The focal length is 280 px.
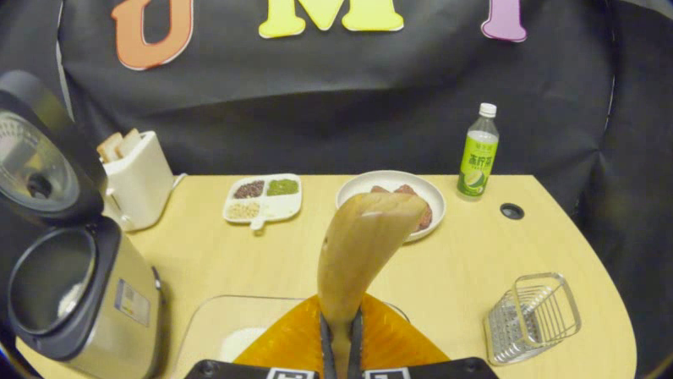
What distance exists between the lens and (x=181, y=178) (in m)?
0.638

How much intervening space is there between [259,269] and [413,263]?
238 millimetres

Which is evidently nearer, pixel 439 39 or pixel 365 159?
pixel 439 39

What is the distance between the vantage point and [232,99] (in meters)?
0.617

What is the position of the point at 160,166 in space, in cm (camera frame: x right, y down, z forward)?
(-40.9, -6.1, 53.1)

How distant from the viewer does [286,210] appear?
1.651 feet

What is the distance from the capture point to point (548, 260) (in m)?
0.344

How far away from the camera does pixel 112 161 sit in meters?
0.398

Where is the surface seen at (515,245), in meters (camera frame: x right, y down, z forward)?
(0.313, 0.112, 0.390)

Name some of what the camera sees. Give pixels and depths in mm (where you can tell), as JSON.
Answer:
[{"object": "divided tray", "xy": [263, 199], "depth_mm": 535}, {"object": "bottle", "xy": [478, 152], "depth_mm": 451}, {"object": "plate", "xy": [396, 189]}, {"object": "wire basket", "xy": [533, 318]}, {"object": "toaster", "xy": [136, 178], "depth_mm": 416}, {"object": "rice cooker", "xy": [81, 301]}]

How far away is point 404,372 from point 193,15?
2.582 ft

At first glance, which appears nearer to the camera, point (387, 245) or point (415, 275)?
point (387, 245)

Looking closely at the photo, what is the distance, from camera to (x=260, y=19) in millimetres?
516

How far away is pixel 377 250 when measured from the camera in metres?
0.092

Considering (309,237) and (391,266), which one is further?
(309,237)

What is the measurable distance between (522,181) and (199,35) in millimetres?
901

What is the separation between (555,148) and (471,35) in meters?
0.500

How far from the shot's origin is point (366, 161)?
2.427 feet
